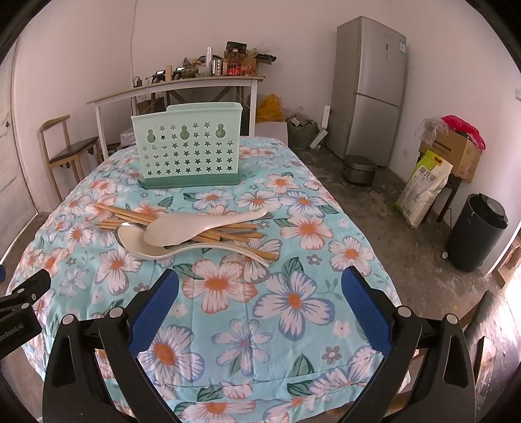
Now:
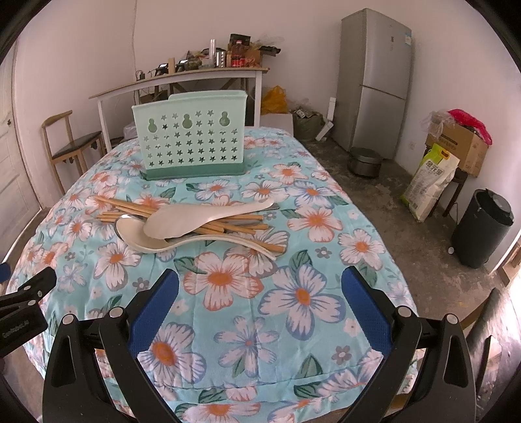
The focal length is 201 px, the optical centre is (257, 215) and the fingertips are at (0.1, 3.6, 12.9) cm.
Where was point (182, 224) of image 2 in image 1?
[180, 233]
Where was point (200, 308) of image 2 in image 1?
[198, 312]
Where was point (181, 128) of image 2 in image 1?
[179, 139]
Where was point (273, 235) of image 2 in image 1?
[266, 243]
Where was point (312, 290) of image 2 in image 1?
[303, 294]
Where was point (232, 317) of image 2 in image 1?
[228, 319]
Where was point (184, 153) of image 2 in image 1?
[181, 163]
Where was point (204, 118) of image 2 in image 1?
[200, 130]
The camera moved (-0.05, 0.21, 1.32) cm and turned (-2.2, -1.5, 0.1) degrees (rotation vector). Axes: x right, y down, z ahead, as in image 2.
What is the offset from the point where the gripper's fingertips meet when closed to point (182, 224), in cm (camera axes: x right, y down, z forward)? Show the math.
In image 1: (180, 233)
Lens distortion: small
With the camera's turn undone = (180, 233) rotated by (2.2, 1.5, -0.1) degrees = (186, 225)
Parallax in x = 186 − 182 = 4 px, too small to triangulate
Estimated depth ≈ 20.6 cm
Right of the camera ≈ -8.1 cm
Down from the camera ≈ 1.0 cm
From the fingertips = (right, down, depth) − fingertips = (-8.1, 1.0, 20.6) − (0.1, 3.6, 12.9) = (-8.2, -2.6, 7.7) cm
If I closed now, would that point be between the fingertips? no
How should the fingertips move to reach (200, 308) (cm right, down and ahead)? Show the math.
In image 1: (198, 312)
Lens distortion: too large to triangulate
Estimated depth ≈ 15.2 cm
Right of the camera ≈ -4.9 cm
Down from the camera ≈ 7.9 cm
From the fingertips = (right, down, depth) − fingertips = (-4.9, 7.9, 15.2) − (0.1, 3.6, 12.9) = (-5.0, 4.3, 2.3) cm
If I closed now, would that point be between the fingertips? no
